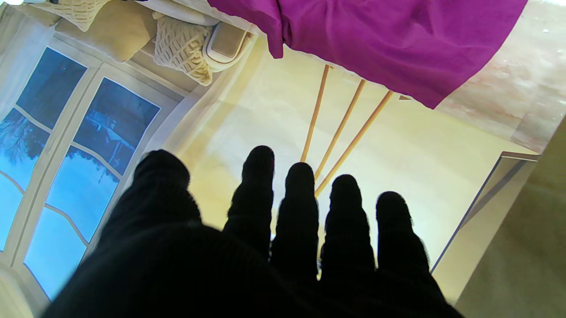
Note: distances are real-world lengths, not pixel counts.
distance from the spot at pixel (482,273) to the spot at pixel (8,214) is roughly 116.1cm
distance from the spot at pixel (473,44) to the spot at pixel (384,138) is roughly 33.7cm
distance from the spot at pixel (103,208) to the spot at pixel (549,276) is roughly 87.6cm
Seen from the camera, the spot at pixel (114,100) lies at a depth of 70.9cm.
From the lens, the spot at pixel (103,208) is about 68.8cm away.
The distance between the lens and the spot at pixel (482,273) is 15.5cm.
